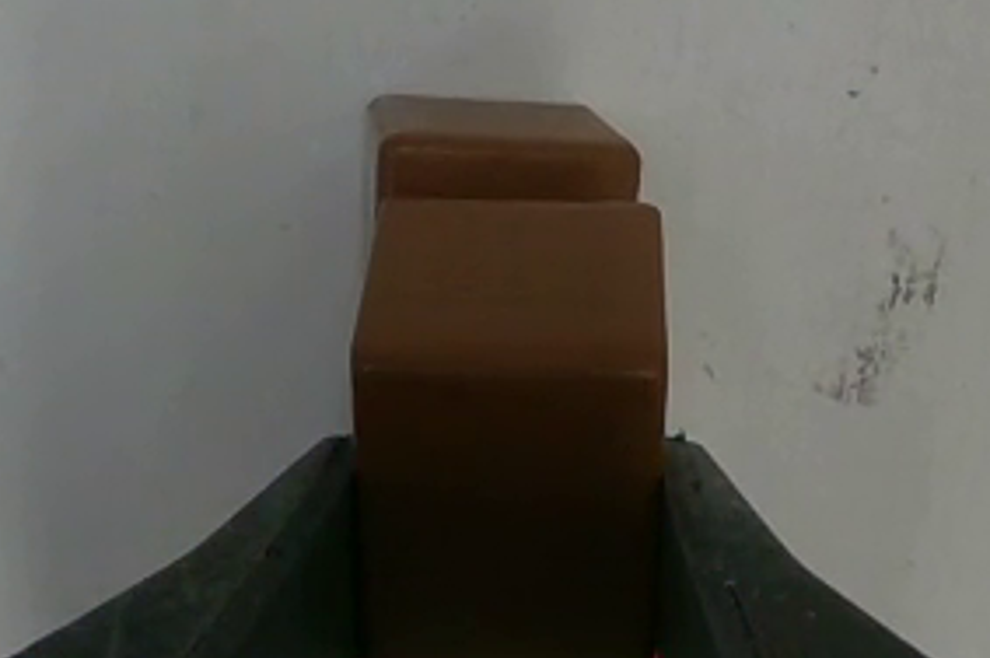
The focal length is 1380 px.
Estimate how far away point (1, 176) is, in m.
0.169
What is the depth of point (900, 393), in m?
0.203
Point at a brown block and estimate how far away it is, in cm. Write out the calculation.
Pixel: (505, 414)
Endpoints: (359, 434), (660, 440)
Span in pixels = sqrt((660 - 359)**2 + (440 - 434)**2) = 301 px
Real span ~ 2.8 cm
Depth = focal length * real span / span in pixels = 1380 * 2.8 / 301 = 12.8 cm
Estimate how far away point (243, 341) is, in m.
0.181
